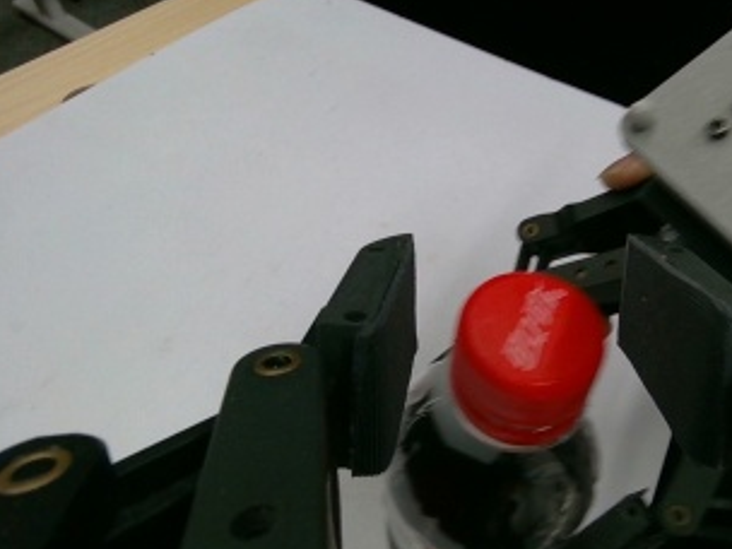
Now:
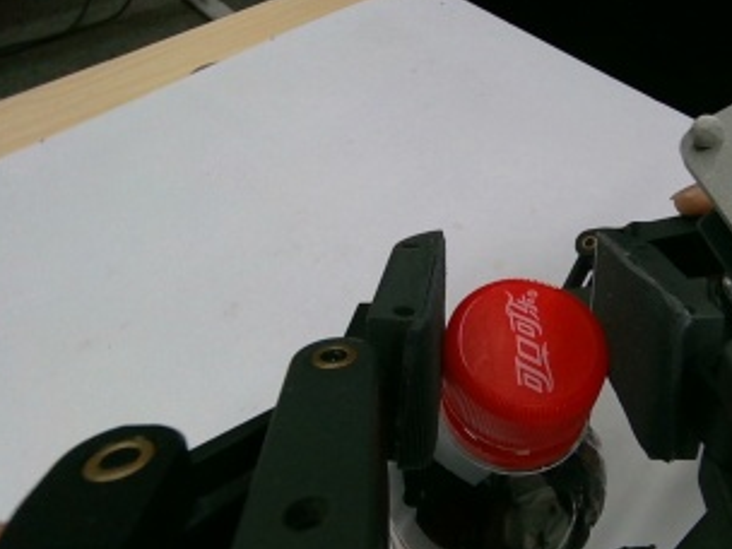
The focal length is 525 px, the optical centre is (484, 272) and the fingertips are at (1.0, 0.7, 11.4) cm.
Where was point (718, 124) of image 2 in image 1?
[650, 107]
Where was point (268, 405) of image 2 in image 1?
[209, 413]
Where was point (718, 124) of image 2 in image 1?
[650, 107]
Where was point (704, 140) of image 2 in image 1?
[641, 123]
